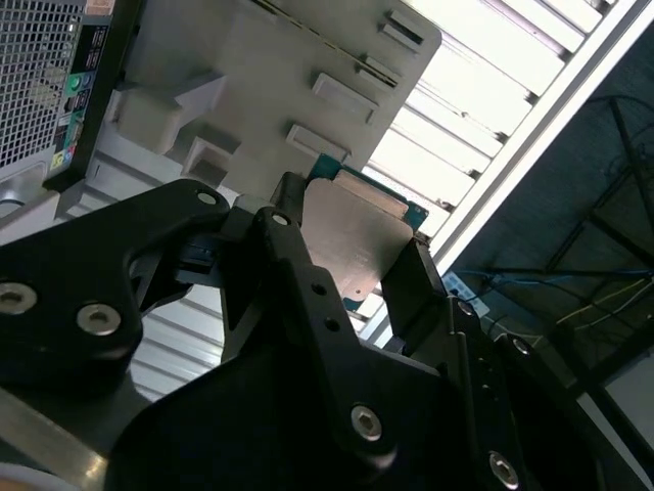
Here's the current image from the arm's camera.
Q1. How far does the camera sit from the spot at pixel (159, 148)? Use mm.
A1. Roughly 228 millimeters from the viewpoint.

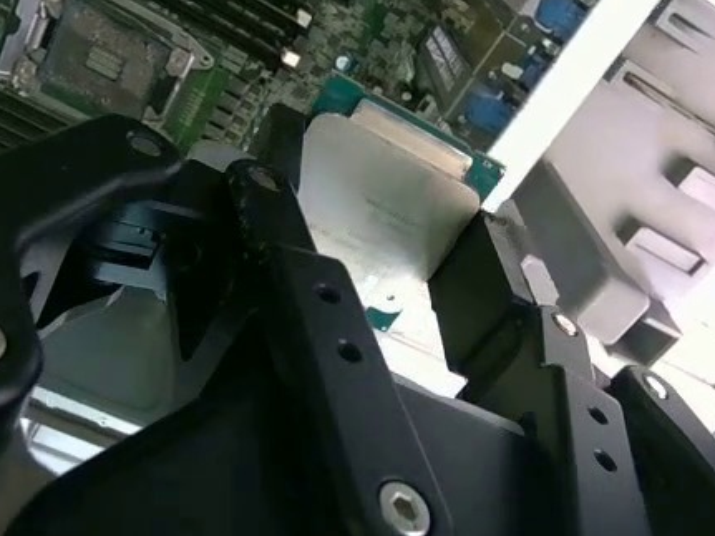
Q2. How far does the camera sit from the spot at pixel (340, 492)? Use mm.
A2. Roughly 63 millimeters from the viewpoint.

